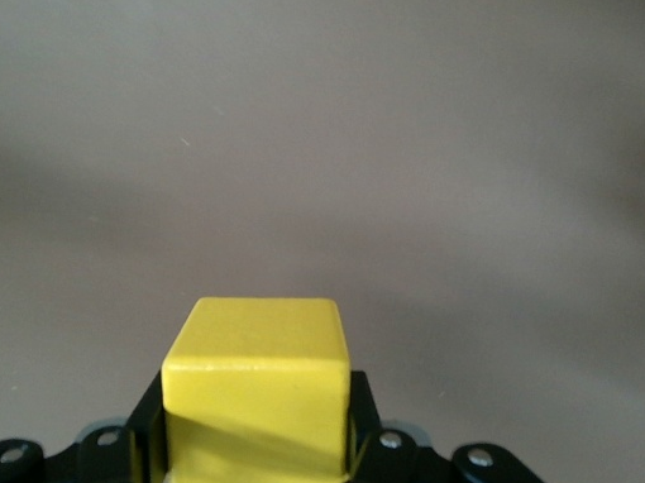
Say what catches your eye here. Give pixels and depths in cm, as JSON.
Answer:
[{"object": "yellow block", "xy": [258, 388], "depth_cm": 13.0}]

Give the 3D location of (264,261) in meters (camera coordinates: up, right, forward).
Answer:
(-0.015, -0.046, 0.386)

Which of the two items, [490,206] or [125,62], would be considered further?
[490,206]

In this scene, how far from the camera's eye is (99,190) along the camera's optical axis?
36.7 cm

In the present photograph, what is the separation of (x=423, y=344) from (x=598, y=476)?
20.3 centimetres

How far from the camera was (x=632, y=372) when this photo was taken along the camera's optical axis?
420mm

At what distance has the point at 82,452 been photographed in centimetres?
10.9

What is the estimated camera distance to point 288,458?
0.135 m

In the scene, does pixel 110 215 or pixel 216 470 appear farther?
pixel 110 215

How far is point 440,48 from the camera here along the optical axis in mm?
347

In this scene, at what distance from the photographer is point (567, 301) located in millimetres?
401

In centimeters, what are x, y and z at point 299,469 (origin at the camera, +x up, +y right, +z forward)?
(-6.2, -0.7, 13.6)

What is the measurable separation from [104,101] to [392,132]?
21.5 centimetres

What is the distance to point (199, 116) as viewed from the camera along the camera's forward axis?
355 mm

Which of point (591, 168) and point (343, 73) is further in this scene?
point (591, 168)

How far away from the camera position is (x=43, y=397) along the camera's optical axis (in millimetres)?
413

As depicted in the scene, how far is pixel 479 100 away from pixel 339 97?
10.2cm

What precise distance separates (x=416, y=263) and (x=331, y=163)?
0.339 ft
